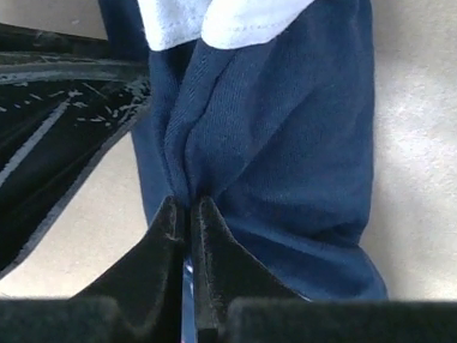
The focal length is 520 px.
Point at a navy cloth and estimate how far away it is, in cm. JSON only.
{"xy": [253, 133], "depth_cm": 13.8}
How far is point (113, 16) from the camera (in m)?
0.16
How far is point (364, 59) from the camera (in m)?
0.15
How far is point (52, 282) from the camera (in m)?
0.29
